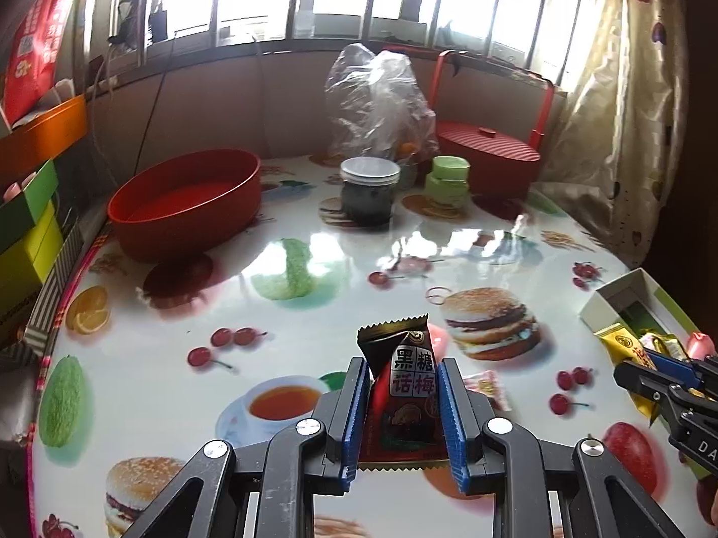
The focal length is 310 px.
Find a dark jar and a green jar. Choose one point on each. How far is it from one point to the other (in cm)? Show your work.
Dark jar: pixel (367, 192), depth ~ 34.6 cm
Green jar: pixel (447, 180), depth ~ 39.4 cm
Offset across the image ~ 10.7 cm
Depth offset = 39.4 - 34.6 = 4.8 cm
Straight-line distance = sqrt(offset across the image**2 + depth offset**2) = sqrt(10.7**2 + 4.8**2) = 11.7 cm
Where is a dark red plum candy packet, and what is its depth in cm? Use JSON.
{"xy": [402, 384], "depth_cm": 10.7}
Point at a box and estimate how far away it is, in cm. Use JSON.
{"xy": [604, 304], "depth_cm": 25.8}
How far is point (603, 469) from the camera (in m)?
0.054
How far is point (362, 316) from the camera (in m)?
0.257
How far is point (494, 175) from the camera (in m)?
0.454
